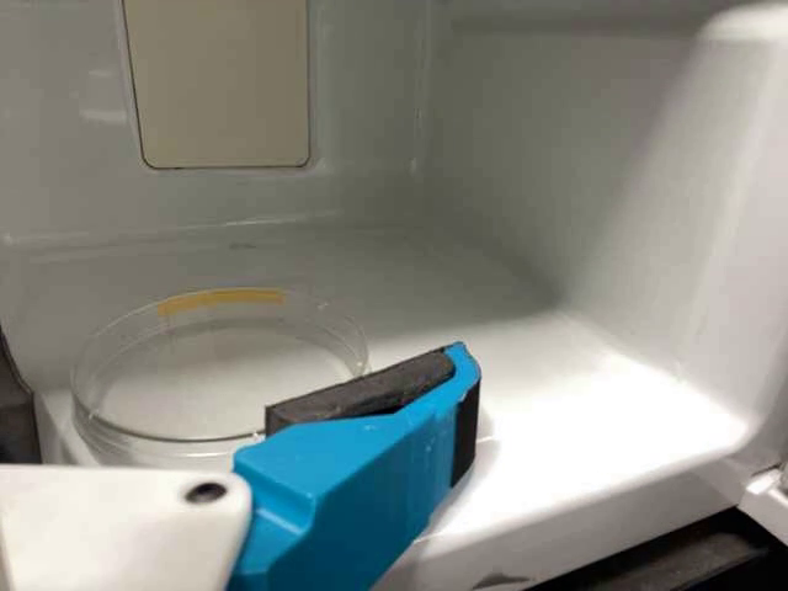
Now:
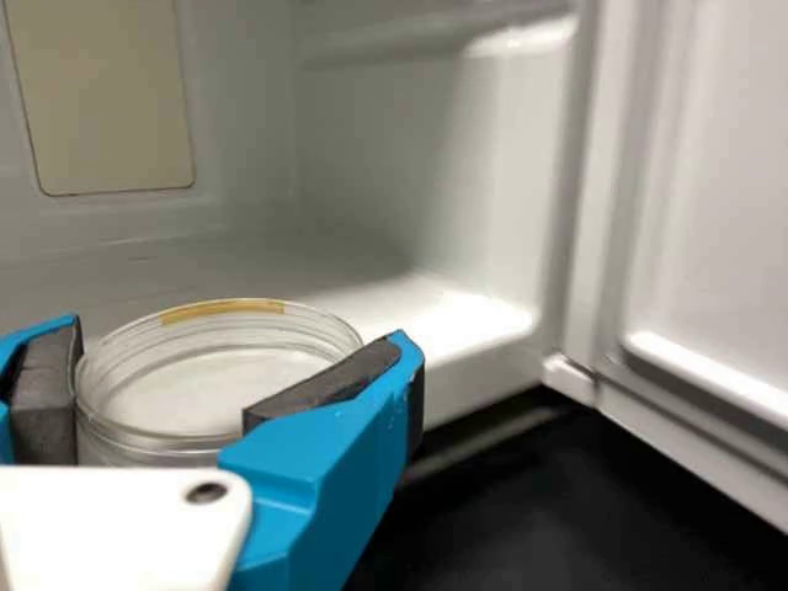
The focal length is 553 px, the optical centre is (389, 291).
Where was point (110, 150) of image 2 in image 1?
[220, 120]
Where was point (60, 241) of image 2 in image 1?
[160, 218]
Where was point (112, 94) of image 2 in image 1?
[228, 54]
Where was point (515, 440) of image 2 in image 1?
[692, 586]
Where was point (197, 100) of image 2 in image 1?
[322, 66]
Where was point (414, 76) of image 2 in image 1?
[605, 59]
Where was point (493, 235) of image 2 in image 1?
[696, 294]
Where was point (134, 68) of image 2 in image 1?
[256, 25]
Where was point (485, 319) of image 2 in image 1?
[678, 419]
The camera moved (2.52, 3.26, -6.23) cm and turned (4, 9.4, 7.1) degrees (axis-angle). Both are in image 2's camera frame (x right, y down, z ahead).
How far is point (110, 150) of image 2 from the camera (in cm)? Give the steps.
In image 1: (220, 120)
Lens distortion: small
With the camera's turn undone = (220, 120) rotated by (-4, -9.4, -7.1) degrees = (100, 180)
Disparity in y = 180 − 150 = 30 px
Pixels from centre = 180 − 291 = -111 px
Depth = (focal length × move down − pixels from centre × move ahead) ÷ disparity = (553 × 3.26 − (-111) × (-6.23)) ÷ 30 = (1802.78 − 691.53) ÷ 30 = 1111.25 ÷ 30 = 37.0 cm
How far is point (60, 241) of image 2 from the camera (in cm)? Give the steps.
In image 1: (160, 218)
Lens distortion: small
With the camera's turn undone = (160, 218) rotated by (-4, -9.4, -7.1) degrees = (41, 289)
Disparity in y = 289 − 241 = 48 px
Pixels from centre = 289 − 291 = -2 px
Depth = (focal length × move down − pixels from centre × move ahead) ÷ disparity = (553 × 3.26 − (-2) × (-6.23)) ÷ 48 = (1802.78 − 12.46) ÷ 48 = 1790.32 ÷ 48 = 37.3 cm
